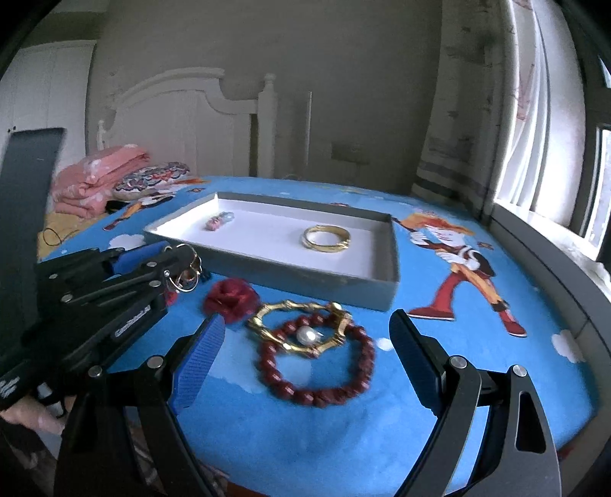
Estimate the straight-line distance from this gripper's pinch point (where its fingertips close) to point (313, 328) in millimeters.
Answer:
52

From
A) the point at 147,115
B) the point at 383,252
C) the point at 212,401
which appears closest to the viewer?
the point at 212,401

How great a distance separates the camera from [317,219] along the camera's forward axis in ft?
1.164

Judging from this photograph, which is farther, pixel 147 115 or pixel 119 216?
pixel 147 115

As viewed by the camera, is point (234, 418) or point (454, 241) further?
point (454, 241)

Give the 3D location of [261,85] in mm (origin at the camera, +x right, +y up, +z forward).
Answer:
(-214, 776, 878)

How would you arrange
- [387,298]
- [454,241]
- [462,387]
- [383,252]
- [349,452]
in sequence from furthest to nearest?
[454,241] > [383,252] > [387,298] > [349,452] > [462,387]

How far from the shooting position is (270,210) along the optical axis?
36.9cm

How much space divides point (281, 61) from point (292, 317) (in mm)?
1117

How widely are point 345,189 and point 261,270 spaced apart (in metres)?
0.402

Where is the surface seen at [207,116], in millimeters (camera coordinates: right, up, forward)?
(-506, 689, 972)

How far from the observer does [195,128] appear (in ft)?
3.317

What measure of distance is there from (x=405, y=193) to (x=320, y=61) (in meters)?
0.720

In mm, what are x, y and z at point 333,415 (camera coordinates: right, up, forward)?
(16, -97, 116)

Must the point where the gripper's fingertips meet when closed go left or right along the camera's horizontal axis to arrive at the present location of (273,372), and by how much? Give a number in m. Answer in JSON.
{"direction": "left", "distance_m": 0.022}

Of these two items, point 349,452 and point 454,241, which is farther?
point 454,241

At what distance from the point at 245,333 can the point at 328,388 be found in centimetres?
7.7

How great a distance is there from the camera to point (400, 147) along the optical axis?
90.2 centimetres

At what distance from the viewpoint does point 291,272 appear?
20.2 cm

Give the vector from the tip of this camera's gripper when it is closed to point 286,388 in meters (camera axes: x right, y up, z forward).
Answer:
(-0.014, -0.045, -0.006)

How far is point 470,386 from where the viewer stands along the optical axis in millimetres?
52

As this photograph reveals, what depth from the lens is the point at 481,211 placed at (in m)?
0.460

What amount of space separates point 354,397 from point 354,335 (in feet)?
0.169

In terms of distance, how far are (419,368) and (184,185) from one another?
61.5cm

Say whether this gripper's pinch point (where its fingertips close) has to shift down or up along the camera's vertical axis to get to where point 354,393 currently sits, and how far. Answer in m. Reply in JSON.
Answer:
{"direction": "down", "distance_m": 0.050}

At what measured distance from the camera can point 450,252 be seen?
0.311 m

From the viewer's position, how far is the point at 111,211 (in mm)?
775
